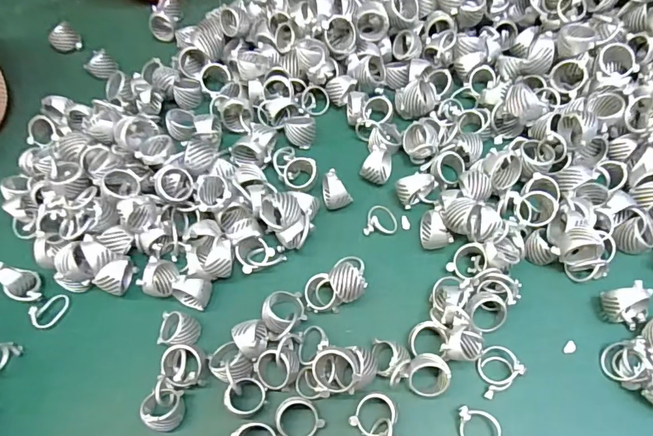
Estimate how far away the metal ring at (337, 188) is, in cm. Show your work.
Edge pixels: (325, 174), (345, 207)
Physical span: about 2.7 cm
Span in the image = sqrt((345 - 325)^2 + (207 - 174)^2) = 39 px
Focal length: about 450 px
Depth = focal length * physical span / span in the image = 450 * 2.7 / 39 = 31.2 cm
